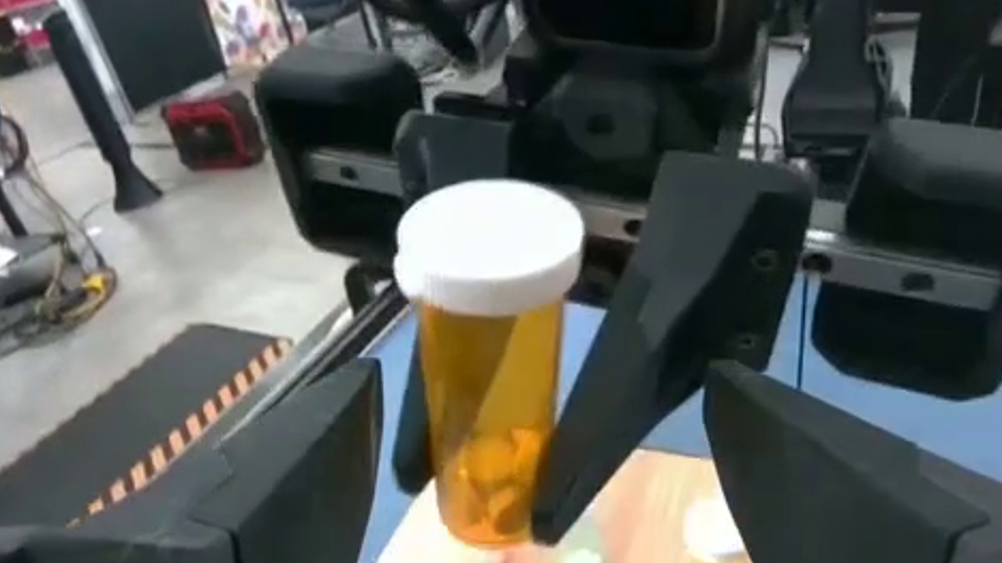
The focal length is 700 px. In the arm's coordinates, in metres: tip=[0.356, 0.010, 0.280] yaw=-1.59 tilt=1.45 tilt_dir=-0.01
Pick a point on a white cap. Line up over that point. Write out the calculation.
White cap: at (489, 232)
Going straight down, the gripper lands at: (547, 388)
Error right in the picture ≈ -0.006 m
Error up in the picture ≈ 0.004 m
Picture right, in the arm's axes = (cos(yaw), sin(yaw)) = (cos(-1.59), sin(-1.59)) = (-0.019, -1.000)
Picture up, in the arm's axes = (-sin(yaw), cos(yaw)) = (1.000, -0.019)
Move = error right * picture right + error up * picture up = -0.006 * (-0.019, -1.000) + 0.004 * (1.000, -0.019) = (0.004, 0.006) m
Target = tip + move = (0.356, 0.010) + (0.004, 0.006) = (0.360, 0.016) m
Length of the move = sqrt(0.004^2 + 0.006^2) = 0.007 m
Already lined up (within 0.02 m)? 0.007 < 0.02, so yes
